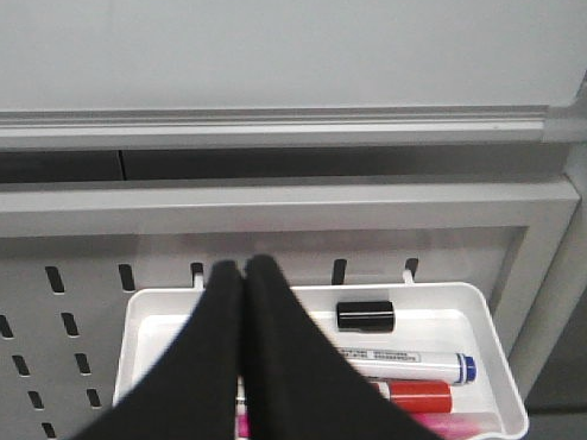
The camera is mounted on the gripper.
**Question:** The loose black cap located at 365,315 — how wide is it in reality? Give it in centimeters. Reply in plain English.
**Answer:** The loose black cap located at 365,315 measures 1.7 centimeters across.

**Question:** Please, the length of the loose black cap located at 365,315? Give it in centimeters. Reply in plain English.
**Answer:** The maximum extent of the loose black cap located at 365,315 is roughly 3.1 centimeters.

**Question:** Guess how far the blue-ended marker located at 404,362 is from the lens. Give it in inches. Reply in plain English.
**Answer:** The camera is separated from the blue-ended marker located at 404,362 by 11.9 inches.

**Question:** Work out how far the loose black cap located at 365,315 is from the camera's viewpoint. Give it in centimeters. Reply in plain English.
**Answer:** The loose black cap located at 365,315 appears at a camera distance of 32.5 centimeters.

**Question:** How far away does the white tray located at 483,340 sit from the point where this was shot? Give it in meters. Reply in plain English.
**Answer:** The white tray located at 483,340 sits 0.309 meters from the camera.

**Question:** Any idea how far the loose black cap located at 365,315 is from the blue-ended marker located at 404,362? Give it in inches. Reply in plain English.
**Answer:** The blue-ended marker located at 404,362 lies at a distance from the loose black cap located at 365,315 of about 1.2 inches.

